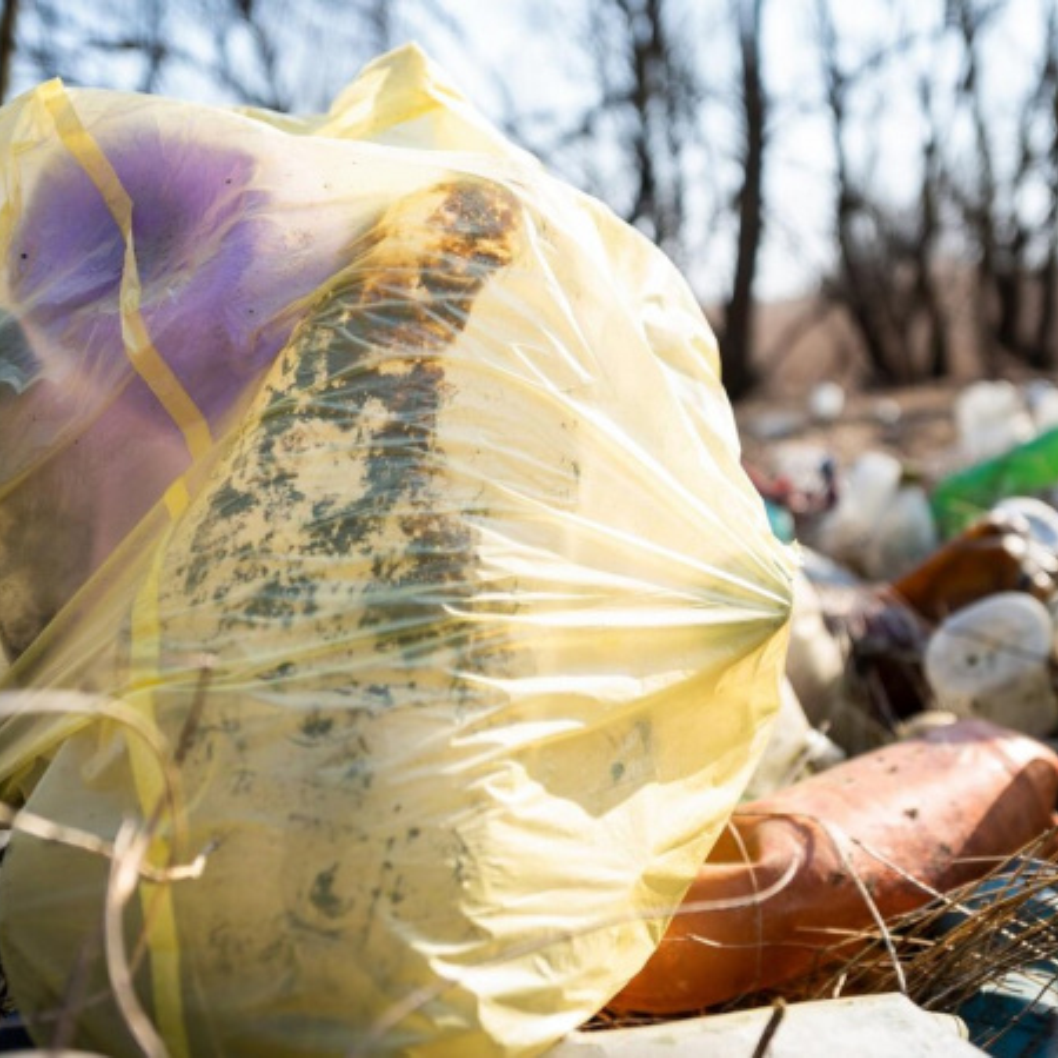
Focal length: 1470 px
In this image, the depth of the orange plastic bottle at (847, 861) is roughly 50.5 cm.
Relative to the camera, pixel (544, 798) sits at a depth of 39.8 cm.
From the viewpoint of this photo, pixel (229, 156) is 46.2 cm away.
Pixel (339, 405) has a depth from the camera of 41.9 cm.
